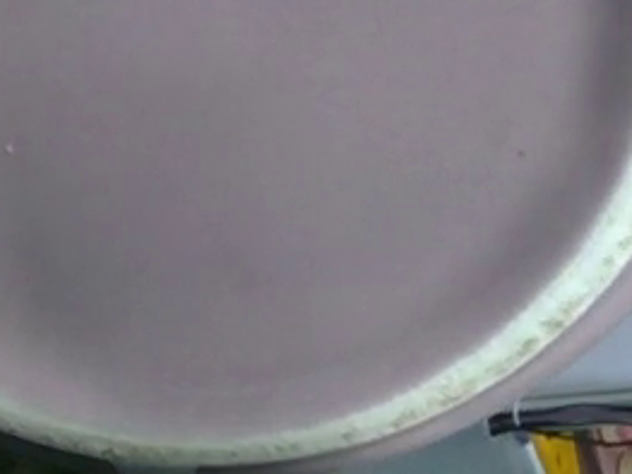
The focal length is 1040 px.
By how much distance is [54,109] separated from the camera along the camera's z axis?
2.79 inches

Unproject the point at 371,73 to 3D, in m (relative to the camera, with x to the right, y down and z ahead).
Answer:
(0.004, -0.011, 0.070)

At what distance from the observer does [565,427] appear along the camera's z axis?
1085 millimetres

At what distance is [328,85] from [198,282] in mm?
18

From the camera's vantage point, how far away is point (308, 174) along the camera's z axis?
7.3cm

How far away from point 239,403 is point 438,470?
0.914m

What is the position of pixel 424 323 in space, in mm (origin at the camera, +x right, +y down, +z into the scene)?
(8, 6, 77)

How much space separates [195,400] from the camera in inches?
3.16

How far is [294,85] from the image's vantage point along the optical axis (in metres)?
0.070

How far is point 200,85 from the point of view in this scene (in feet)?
0.229

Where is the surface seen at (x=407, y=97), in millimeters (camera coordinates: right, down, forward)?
(6, -10, 71)

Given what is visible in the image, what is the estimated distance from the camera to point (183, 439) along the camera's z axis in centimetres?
8.1

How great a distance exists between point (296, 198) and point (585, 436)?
1152mm

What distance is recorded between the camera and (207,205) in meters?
0.074

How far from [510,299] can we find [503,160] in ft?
0.034

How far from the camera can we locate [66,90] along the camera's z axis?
0.070 m
